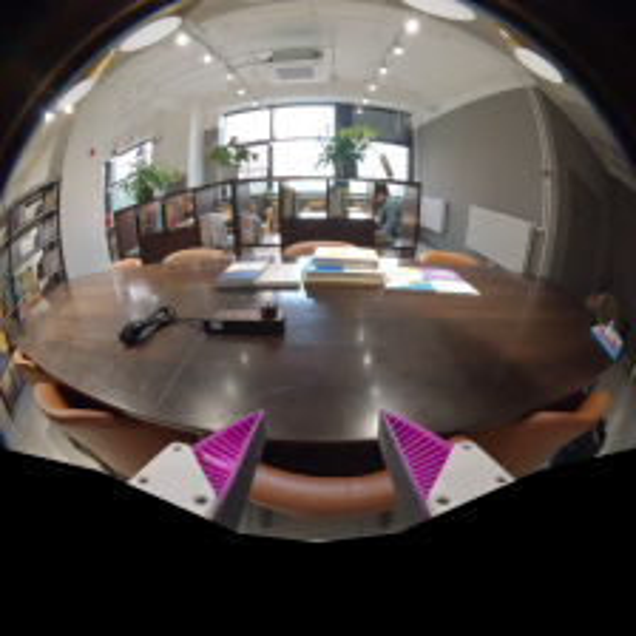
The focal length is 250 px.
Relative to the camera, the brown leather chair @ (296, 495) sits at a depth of 0.258 metres.
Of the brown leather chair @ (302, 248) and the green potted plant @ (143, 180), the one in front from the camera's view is the brown leather chair.
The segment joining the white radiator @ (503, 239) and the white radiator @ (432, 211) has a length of 2.529 metres.
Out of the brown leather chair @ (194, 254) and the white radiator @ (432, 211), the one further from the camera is the white radiator.
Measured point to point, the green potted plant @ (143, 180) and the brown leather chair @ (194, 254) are 1.605 metres apart.
